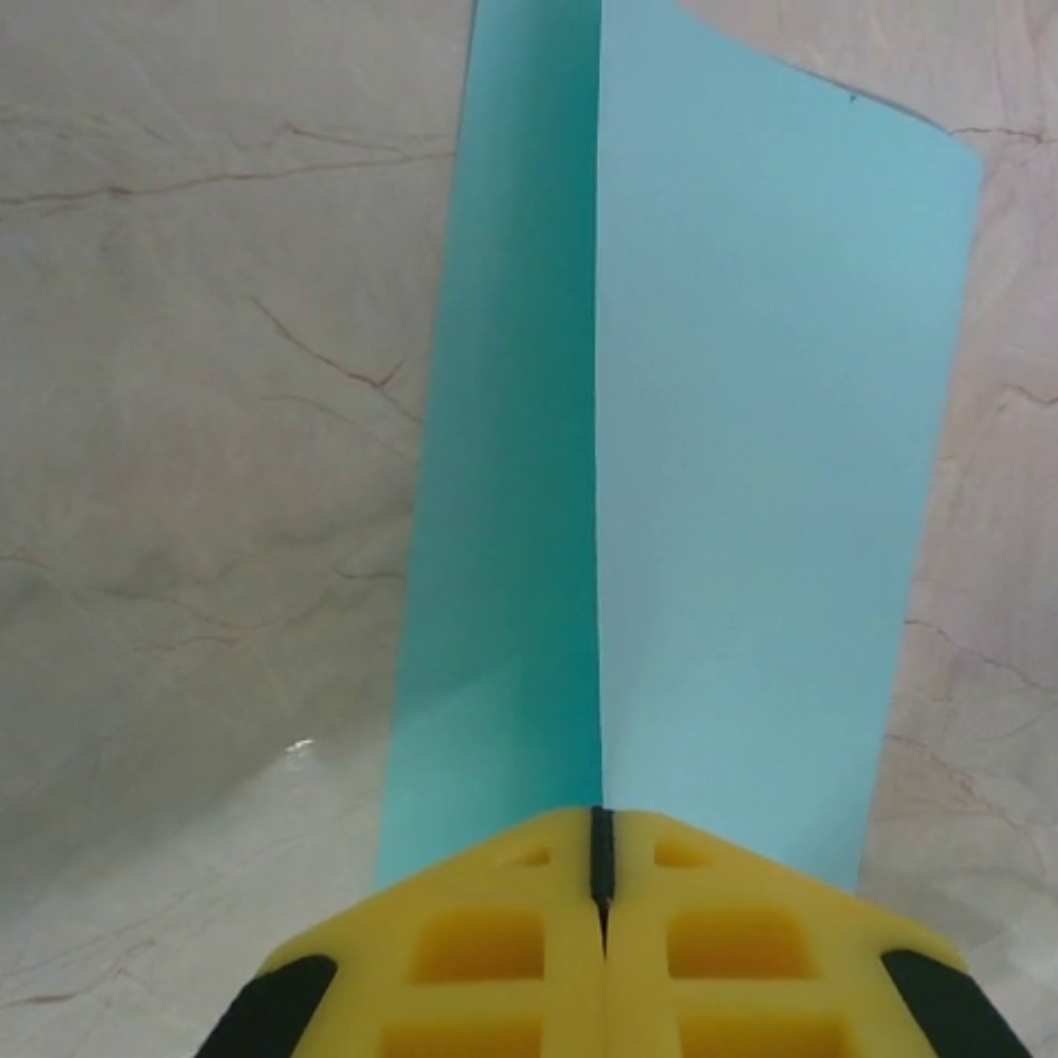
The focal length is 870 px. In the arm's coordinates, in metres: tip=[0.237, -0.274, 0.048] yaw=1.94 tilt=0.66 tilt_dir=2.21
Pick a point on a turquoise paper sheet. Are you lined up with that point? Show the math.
Turquoise paper sheet: at (706, 258)
Going straight down, the gripper lands at: (466, 743)
Offset right in the image ~ 0.039 m
Offset up in the image ~ 0.062 m
Image right, in the arm's axes = (cos(yaw), sin(yaw)) = (cos(1.94), sin(1.94)) = (-0.361, 0.933)
Image up, in the arm's axes = (-sin(yaw), cos(yaw)) = (-0.933, -0.361)
Move = offset right * image right + offset up * image up = 0.039 * (-0.361, 0.933) + 0.062 * (-0.933, -0.361) = (-0.072, 0.014) m
New position = tip + move = (0.237, -0.274) + (-0.072, 0.014) = (0.165, -0.260) m
Distance to move = sqrt((-0.072)**2 + 0.014**2) = 0.073 m
Lined up (within 0.02 m)? 0.073 >= 0.02, so no
